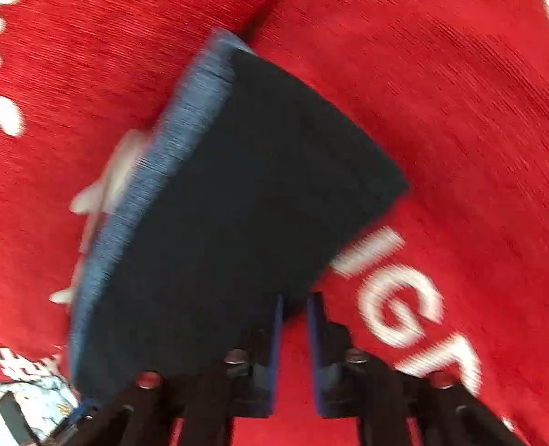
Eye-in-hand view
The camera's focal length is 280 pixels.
Query: Report the depth value at point [270, 388]. Answer in cm. Round it. Leave out the unit.
Result: 8
Query: Report the depth value at point [259, 302]. Answer in cm. Round it. Leave out the unit.
Result: 15
Query: Report the depth value at point [333, 346]. Answer in cm. Round it. Leave out the unit.
Result: 9
Query: Report the depth value at point [56, 205]. Answer in cm. Round it. Leave out the unit.
Result: 19
Query: Report the depth value at point [386, 443]. Answer in cm. Round it. Leave out the unit.
Result: 4
Query: Report the depth value at point [306, 134]. Answer in cm. Round it. Leave out the unit.
Result: 15
Query: Depth estimate for point [167, 269], please. Answer in cm. Round it. Leave out the unit.
Result: 18
